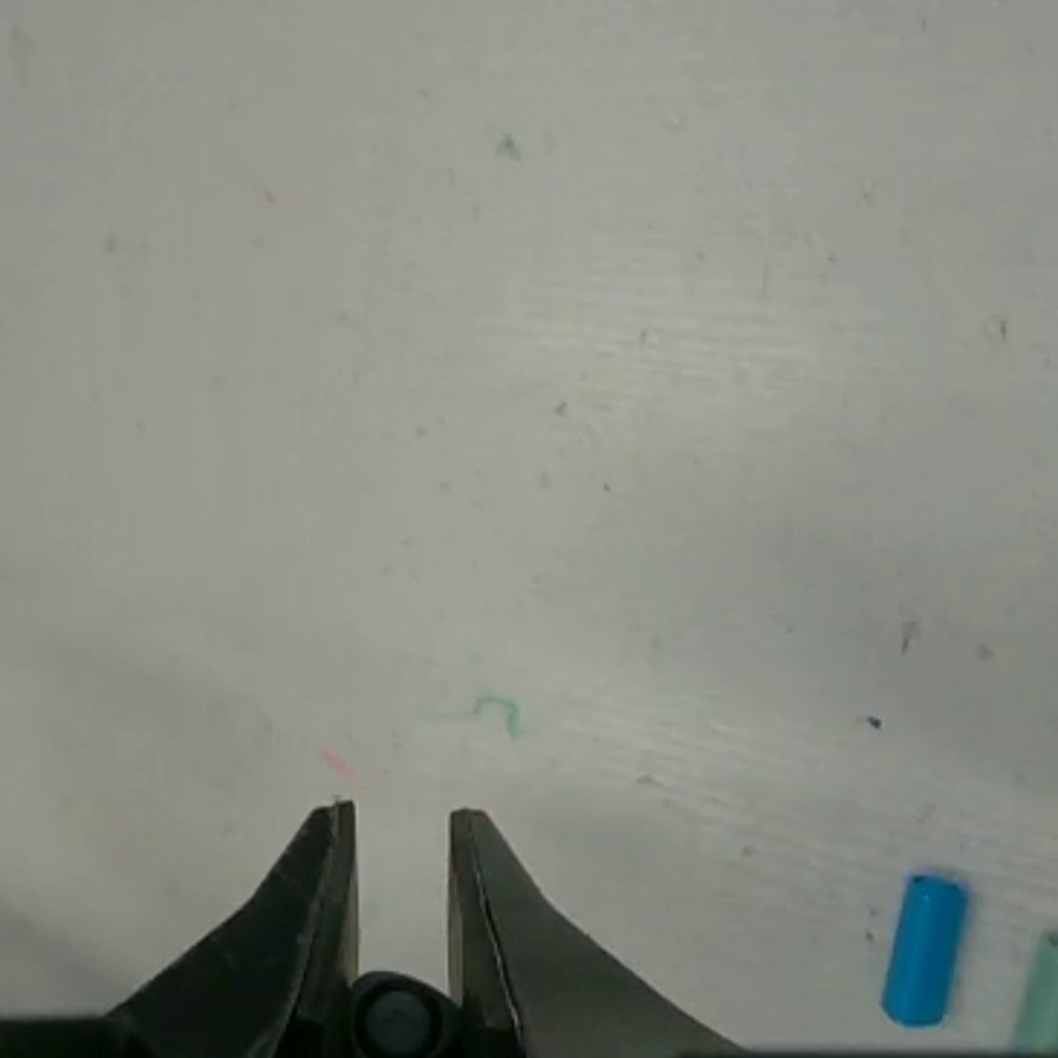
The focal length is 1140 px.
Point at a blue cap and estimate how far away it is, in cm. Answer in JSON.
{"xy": [929, 932], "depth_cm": 23.8}
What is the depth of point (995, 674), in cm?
23.3
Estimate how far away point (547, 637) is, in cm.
29.5
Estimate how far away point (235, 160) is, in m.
0.349
